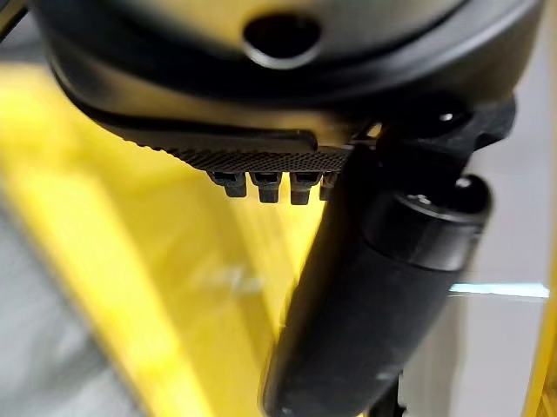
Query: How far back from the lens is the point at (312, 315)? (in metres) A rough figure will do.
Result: Estimated at 0.08 metres.
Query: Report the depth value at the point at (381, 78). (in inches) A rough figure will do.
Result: Depth: 2 inches.
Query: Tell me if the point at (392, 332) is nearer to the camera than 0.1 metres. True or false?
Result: True
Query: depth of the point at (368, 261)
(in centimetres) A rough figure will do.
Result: Roughly 6 centimetres.
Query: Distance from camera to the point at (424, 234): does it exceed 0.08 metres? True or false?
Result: False
